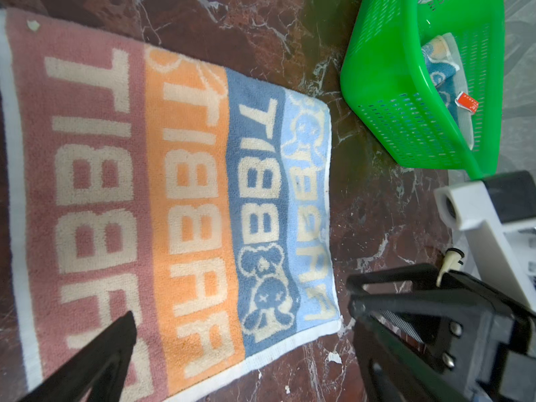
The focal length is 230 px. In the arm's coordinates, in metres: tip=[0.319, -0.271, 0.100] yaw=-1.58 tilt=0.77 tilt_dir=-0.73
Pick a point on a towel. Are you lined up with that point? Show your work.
Towel: pixel (169, 158)
Where the gripper would land if it went straight down: (176, 282)
Offset right in the image ≈ -0.007 m
Offset up in the image ≈ 0.088 m
Image right, in the arm's axes = (cos(yaw), sin(yaw)) = (cos(-1.58), sin(-1.58)) = (-0.009, -1.000)
Image up, in the arm's axes = (-sin(yaw), cos(yaw)) = (1.000, -0.009)
Move = offset right × image right + offset up × image up = -0.007 × (-0.009, -1.000) + 0.088 × (1.000, -0.009) = (0.088, 0.006) m
Goal = tip + move = (0.319, -0.271) + (0.088, 0.006) = (0.407, -0.265) m
Distance to move = √(0.088² + 0.006²) = 0.088 m
Lined up (within 0.02 m)? 0.088 ≥ 0.02, so no
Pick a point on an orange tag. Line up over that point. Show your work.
Orange tag: pixel (466, 102)
Where the gripper would land if it went straight down: (176, 282)
Offset right in the image ≈ 0.398 m
Offset up in the image ≈ 0.203 m
Image right, in the arm's axes = (cos(yaw), sin(yaw)) = (cos(-1.58), sin(-1.58)) = (-0.009, -1.000)
Image up, in the arm's axes = (-sin(yaw), cos(yaw)) = (1.000, -0.009)
Move = offset right × image right + offset up × image up = 0.398 × (-0.009, -1.000) + 0.203 × (1.000, -0.009) = (0.199, -0.400) m
Goal = tip + move = (0.319, -0.271) + (0.199, -0.400) = (0.518, -0.671) m
Distance to move = √(0.199² + (-0.400)²) = 0.447 m
Lined up already (within 0.02 m)? 0.447 ≥ 0.02, so no
